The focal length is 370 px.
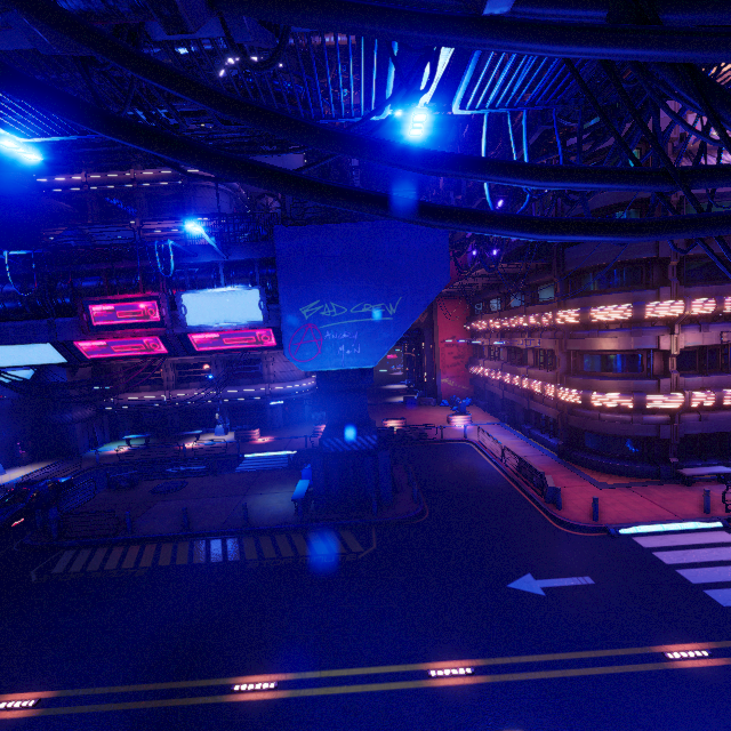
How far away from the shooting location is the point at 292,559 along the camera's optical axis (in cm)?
1499

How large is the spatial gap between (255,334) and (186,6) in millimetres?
15178

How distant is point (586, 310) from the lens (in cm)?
2009

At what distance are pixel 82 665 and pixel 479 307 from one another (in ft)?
129

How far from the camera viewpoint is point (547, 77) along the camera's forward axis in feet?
18.6

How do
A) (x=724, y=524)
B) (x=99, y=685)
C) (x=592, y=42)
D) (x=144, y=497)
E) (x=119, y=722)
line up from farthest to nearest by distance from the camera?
(x=144, y=497) > (x=724, y=524) > (x=99, y=685) > (x=119, y=722) > (x=592, y=42)

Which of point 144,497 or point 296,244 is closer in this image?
point 296,244

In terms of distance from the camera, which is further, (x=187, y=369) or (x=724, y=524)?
(x=187, y=369)

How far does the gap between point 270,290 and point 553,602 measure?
1551 cm

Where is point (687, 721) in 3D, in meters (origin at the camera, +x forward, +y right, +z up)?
(8.02, 7.06, -7.81)

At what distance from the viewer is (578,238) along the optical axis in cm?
225

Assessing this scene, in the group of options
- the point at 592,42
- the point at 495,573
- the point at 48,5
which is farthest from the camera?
the point at 495,573

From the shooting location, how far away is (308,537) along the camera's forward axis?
1656 cm

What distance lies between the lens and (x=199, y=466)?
90.1 ft

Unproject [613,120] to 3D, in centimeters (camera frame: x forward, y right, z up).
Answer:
(636, 432, 426)

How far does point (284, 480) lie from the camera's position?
75.7 ft

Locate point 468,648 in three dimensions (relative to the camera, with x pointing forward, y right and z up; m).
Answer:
(10.23, 2.89, -7.92)

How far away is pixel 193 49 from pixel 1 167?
1067 inches

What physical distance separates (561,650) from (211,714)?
9165 millimetres

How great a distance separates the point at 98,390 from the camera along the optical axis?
36562 millimetres

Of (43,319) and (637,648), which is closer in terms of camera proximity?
(637,648)

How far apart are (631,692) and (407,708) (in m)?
5.36

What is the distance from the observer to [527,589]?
12.3 m
